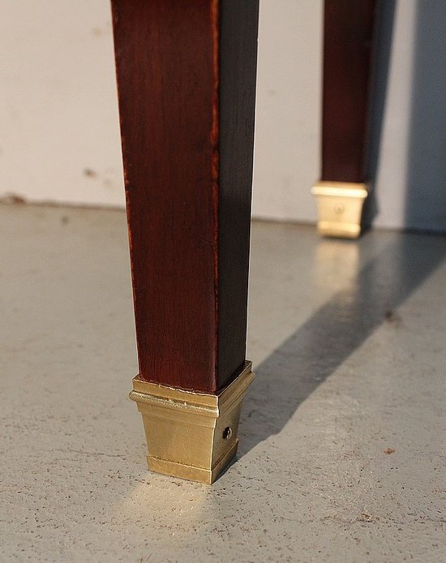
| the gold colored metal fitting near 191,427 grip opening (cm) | 3.7 |
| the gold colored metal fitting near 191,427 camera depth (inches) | 15.8 |
